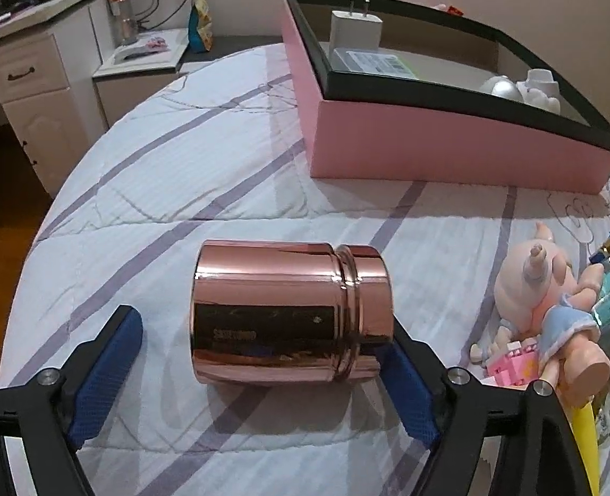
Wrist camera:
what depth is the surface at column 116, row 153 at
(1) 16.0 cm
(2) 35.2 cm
1
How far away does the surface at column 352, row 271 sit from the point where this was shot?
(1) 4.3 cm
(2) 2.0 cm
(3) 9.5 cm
3
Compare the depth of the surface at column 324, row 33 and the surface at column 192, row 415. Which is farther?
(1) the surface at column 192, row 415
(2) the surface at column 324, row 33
2
